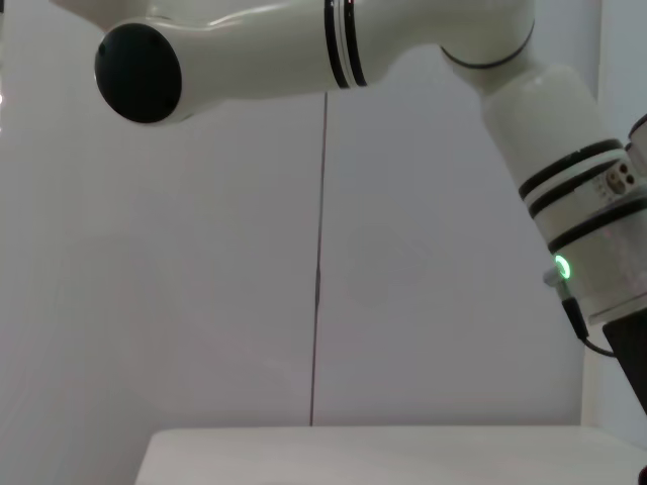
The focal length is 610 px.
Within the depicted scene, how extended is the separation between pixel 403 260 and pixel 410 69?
23.3 centimetres

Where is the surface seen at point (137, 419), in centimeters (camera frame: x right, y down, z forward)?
(-22.2, 20.2, 71.1)

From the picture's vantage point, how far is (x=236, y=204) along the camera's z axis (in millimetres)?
721

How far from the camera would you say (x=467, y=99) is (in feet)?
2.50

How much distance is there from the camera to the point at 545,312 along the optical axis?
792 mm

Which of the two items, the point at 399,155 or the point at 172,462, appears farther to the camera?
the point at 399,155

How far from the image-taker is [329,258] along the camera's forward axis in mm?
743

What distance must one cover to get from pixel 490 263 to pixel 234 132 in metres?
0.36

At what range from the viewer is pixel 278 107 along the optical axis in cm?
72.0

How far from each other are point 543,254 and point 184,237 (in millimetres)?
450

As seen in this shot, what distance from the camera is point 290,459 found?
62.6 cm

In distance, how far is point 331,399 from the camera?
2.467 ft

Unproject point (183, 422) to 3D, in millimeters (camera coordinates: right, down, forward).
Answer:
(-171, 209, 719)

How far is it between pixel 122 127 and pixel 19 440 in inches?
14.45

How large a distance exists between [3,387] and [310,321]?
0.35m

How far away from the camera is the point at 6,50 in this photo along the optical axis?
67.3cm

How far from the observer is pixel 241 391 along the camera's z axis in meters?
0.73

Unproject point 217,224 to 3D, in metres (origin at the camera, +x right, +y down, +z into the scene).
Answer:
(-0.132, -0.023, 0.719)

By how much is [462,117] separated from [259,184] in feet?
0.87

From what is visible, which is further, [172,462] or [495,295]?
[495,295]
